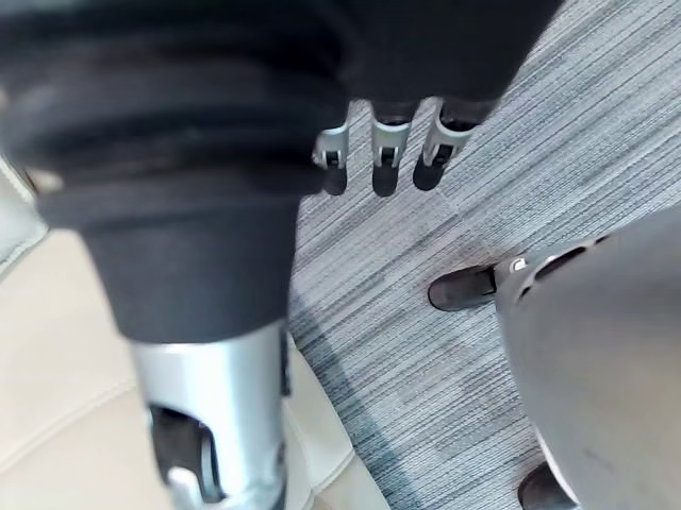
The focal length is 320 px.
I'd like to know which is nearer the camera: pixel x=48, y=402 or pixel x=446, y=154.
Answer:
Pixel x=446, y=154 is closer to the camera.
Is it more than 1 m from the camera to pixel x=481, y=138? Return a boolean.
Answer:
False
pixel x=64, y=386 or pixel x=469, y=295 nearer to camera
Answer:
It's pixel x=64, y=386.
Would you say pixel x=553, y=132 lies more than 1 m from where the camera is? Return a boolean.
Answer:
False
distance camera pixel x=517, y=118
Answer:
About 0.563 m from the camera.
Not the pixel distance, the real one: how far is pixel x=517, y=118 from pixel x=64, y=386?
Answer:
Best guess: 0.735 m.
